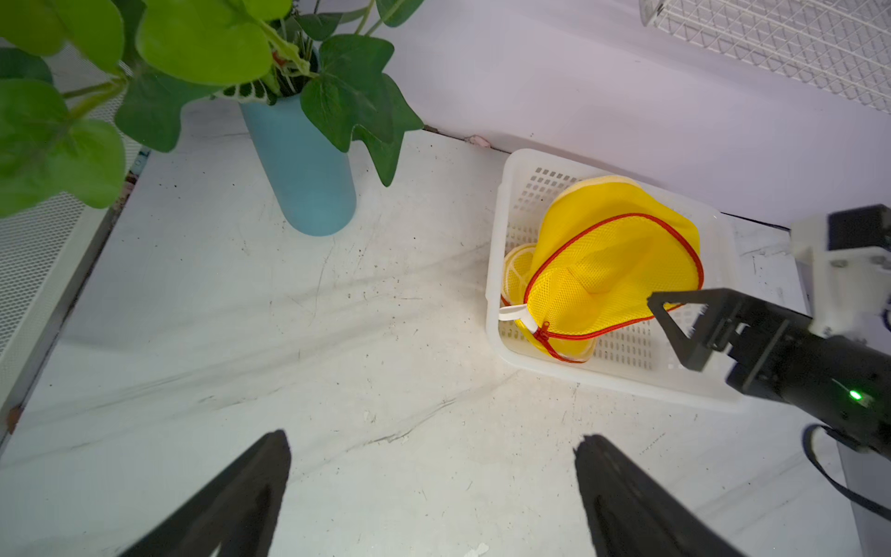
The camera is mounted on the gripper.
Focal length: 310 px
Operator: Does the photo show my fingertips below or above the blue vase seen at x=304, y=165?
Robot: below
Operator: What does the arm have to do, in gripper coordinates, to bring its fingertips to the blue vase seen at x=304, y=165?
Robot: left by 0.127 m; up by 0.040 m; forward by 0.249 m
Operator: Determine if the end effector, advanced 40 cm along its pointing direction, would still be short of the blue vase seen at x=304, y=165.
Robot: no
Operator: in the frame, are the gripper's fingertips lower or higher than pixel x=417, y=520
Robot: higher
